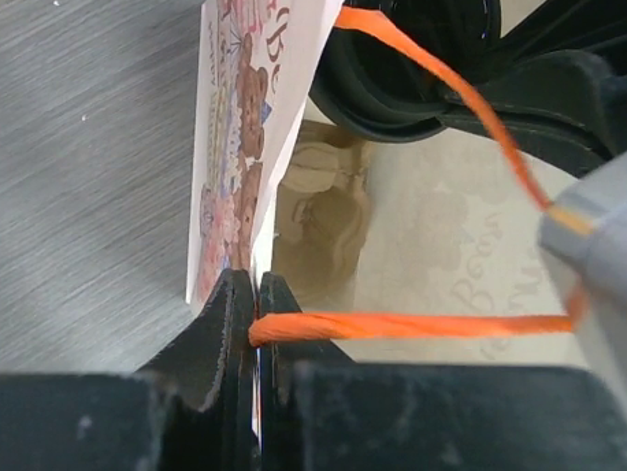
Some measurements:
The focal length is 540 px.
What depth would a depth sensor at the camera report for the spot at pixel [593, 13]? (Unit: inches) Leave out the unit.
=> 6.0
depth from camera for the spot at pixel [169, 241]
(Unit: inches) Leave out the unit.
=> 14.7
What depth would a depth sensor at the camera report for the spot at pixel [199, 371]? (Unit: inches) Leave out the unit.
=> 3.1
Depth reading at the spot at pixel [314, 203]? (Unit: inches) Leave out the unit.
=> 14.9
